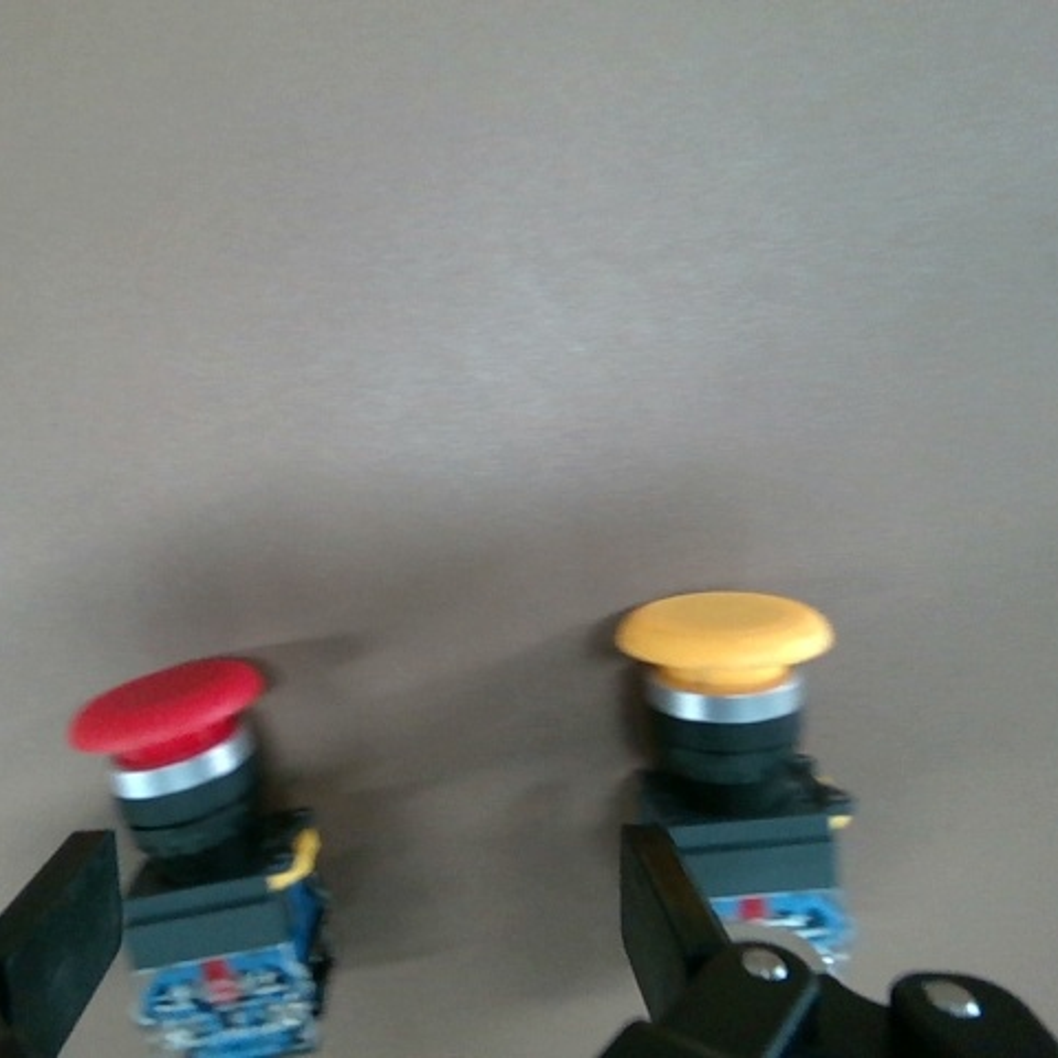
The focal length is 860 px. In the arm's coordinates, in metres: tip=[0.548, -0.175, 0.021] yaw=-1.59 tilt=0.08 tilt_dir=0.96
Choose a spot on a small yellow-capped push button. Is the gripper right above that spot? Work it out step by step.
Small yellow-capped push button: pixel (708, 640)
Where the gripper would land: (385, 785)
Error right in the picture ~ 0.064 m
Error up in the picture ~ 0.038 m
Picture right, in the arm's axes = (cos(yaw), sin(yaw)) = (cos(-1.59), sin(-1.59)) = (-0.019, -1.000)
Picture up, in the arm's axes = (-sin(yaw), cos(yaw)) = (1.000, -0.019)
Move = error right * picture right + error up * picture up = 0.064 * (-0.019, -1.000) + 0.038 * (1.000, -0.019) = (0.037, -0.065) m
Goal = tip + move = (0.548, -0.175) + (0.037, -0.065) = (0.585, -0.240) m
Distance to move = sqrt(0.037**2 + (-0.065)**2) = 0.075 m
Lined up (within 0.02 m)? 0.075 >= 0.02, so no
